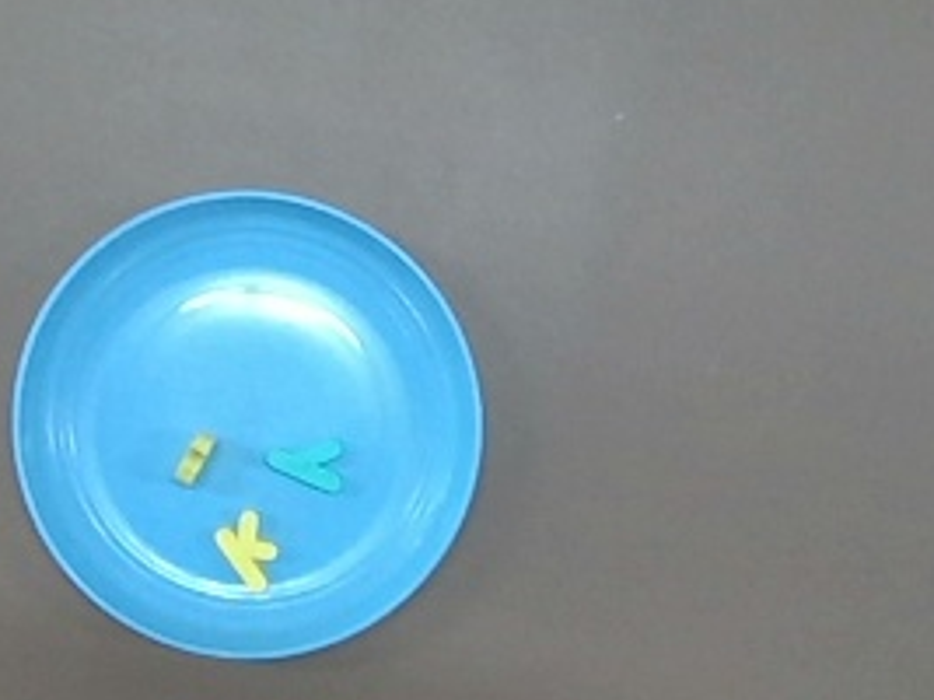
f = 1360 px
Input: How wide should I open the fingers to get around the blue plate?
(1) 197 mm
(2) 54 mm
(3) 103 mm
(4) 375 mm
Output: 1
Input: Depth reading at the blue plate?
(1) 273 mm
(2) 127 mm
(3) 587 mm
Output: 3
